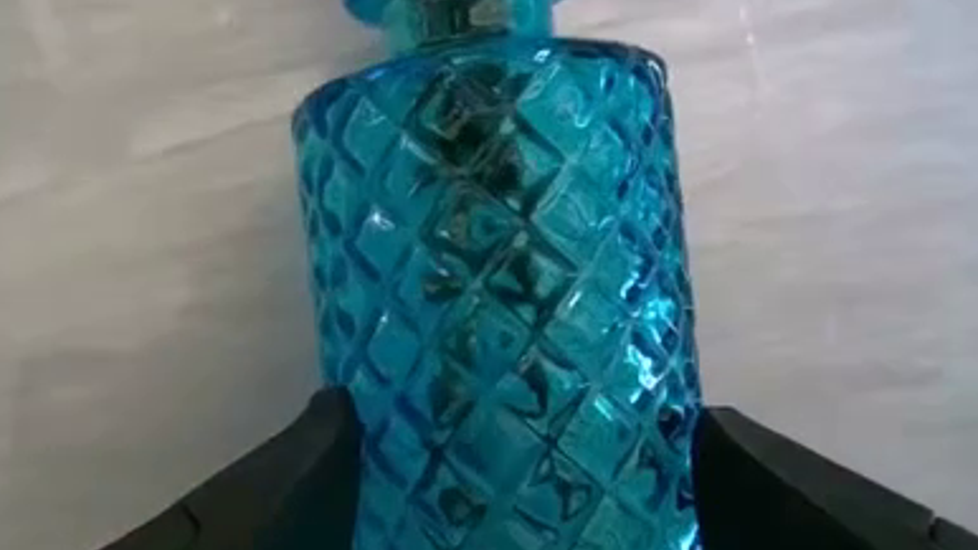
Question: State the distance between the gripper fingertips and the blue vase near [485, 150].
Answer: My estimate: 39 millimeters.

